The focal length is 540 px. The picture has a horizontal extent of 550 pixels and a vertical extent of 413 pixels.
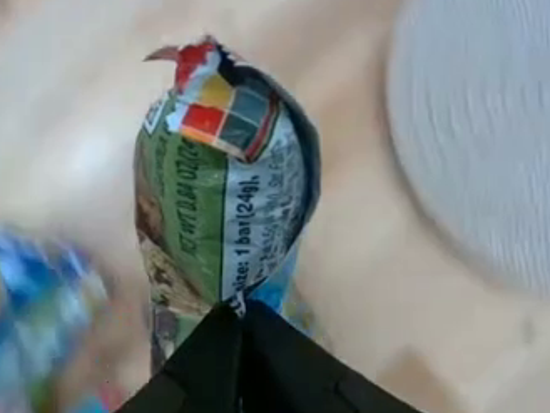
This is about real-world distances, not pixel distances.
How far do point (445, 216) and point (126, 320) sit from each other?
0.573 feet

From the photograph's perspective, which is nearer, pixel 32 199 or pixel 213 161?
pixel 213 161

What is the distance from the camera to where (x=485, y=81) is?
300 millimetres

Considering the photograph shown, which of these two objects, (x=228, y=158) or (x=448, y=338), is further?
(x=448, y=338)

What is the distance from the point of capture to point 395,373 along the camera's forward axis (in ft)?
0.934

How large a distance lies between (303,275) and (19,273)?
14.7cm

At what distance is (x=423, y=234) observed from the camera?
0.296 metres

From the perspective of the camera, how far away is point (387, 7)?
0.982 ft

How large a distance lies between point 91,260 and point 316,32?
6.62 inches

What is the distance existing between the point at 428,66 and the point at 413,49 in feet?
0.038

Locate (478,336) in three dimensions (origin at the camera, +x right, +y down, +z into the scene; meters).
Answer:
(0.103, 0.067, 0.291)

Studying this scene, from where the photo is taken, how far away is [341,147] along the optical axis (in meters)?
0.293

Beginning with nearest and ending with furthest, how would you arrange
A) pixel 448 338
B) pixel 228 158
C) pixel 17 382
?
pixel 228 158
pixel 17 382
pixel 448 338

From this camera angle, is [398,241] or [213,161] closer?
[213,161]

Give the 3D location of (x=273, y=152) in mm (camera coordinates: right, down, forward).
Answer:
(-1, -9, 98)

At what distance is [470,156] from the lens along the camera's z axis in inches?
11.73

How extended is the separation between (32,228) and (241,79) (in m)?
0.213

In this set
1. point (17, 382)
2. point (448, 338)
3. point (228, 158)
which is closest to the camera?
point (228, 158)

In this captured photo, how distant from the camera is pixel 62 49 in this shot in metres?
0.277

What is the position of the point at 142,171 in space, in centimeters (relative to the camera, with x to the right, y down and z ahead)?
(-2.6, -0.7, 10.4)

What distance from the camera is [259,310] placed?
0.099 metres

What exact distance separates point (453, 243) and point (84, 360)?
20.2cm

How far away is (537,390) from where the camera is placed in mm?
291
